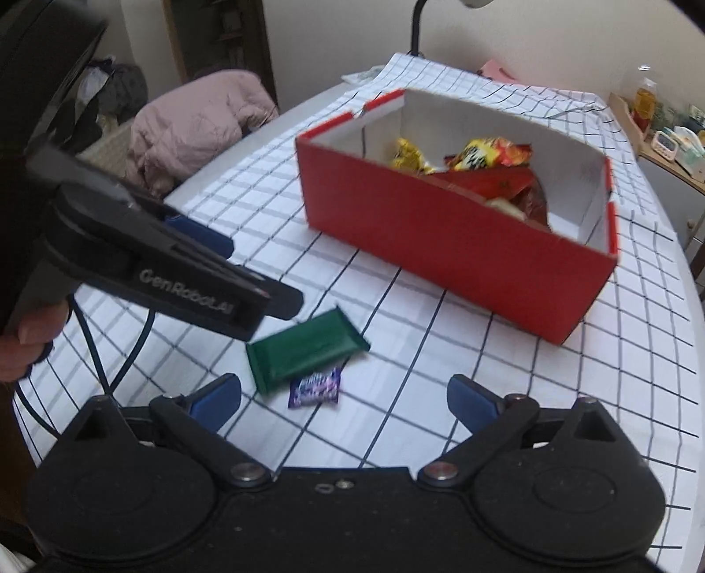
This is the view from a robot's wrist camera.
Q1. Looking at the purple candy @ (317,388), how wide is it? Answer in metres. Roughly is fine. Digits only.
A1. 0.02

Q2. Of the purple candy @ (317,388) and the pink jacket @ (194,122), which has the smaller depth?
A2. purple candy

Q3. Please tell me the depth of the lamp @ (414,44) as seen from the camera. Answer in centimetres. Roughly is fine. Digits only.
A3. 72

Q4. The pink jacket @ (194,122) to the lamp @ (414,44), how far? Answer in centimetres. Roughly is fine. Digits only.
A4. 72

